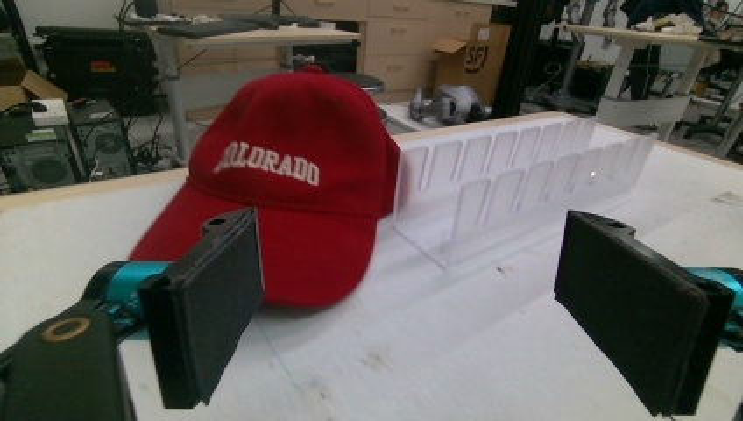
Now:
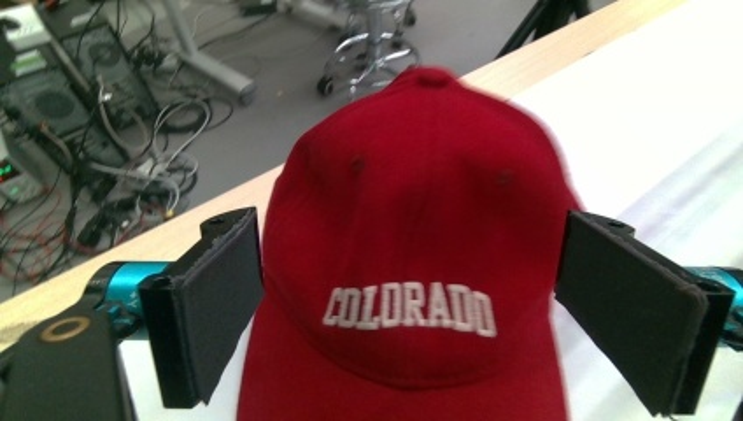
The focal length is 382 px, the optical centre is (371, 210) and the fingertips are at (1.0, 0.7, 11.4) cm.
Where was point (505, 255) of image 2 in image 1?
[333, 148]
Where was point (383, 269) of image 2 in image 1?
[255, 139]
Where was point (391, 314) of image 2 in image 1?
[255, 161]
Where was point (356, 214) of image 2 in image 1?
[246, 110]
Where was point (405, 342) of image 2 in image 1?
[260, 177]
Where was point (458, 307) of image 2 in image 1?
[298, 168]
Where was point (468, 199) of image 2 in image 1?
[312, 111]
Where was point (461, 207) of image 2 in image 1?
[307, 115]
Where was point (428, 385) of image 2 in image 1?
[269, 204]
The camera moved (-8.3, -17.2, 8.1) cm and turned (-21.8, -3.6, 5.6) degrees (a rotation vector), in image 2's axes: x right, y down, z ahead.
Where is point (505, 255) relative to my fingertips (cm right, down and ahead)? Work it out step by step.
Same point in image 1: (333, 148)
Lens distortion: small
With the camera's turn undone = (333, 148) rotated by (21.8, 3.6, -5.6) degrees = (339, -15)
Disparity in y = -15 - 255 = -270 px
Pixels from centre = -15 - 210 = -225 px
Depth = (focal length * move down - pixels from centre * move ahead) / disparity = (382 * (-17.2) - (-225) * 8.1) / (-270) = (-6570.4 - (-1822.5)) / (-270) = -4747.9 / (-270) = 17.6 cm
Right of the camera = (x - centre x) * depth / focal length = (505 - 371) * 17.6 / 382 = 6.2 cm
Down from the camera = (y - centre y) * depth / focal length = (255 - 210) * 17.6 / 382 = 2.1 cm
Offset = (right, down, depth) - fingertips = (6.2, 2.1, 17.6) - (1.0, 0.7, 11.4) = (5.2, 1.4, 6.2) cm
Between the fingers? no
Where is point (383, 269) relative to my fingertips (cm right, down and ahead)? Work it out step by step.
Same point in image 1: (255, 139)
Lens distortion: small
With the camera's turn undone = (255, 139) rotated by (21.8, 3.6, -5.6) degrees = (250, -15)
Disparity in y = -15 - 269 = -284 px
Pixels from centre = -15 - 210 = -225 px
Depth = (focal length * move down - pixels from centre * move ahead) / disparity = (382 * (-17.2) - (-225) * 8.1) / (-284) = (-6570.4 - (-1822.5)) / (-284) = -4747.9 / (-284) = 16.7 cm
Right of the camera = (x - centre x) * depth / focal length = (383 - 371) * 16.7 / 382 = 0.5 cm
Down from the camera = (y - centre y) * depth / focal length = (269 - 210) * 16.7 / 382 = 2.6 cm
Offset = (right, down, depth) - fingertips = (0.5, 2.6, 16.7) - (1.0, 0.7, 11.4) = (-0.5, 1.9, 5.3) cm
Between the fingers? no
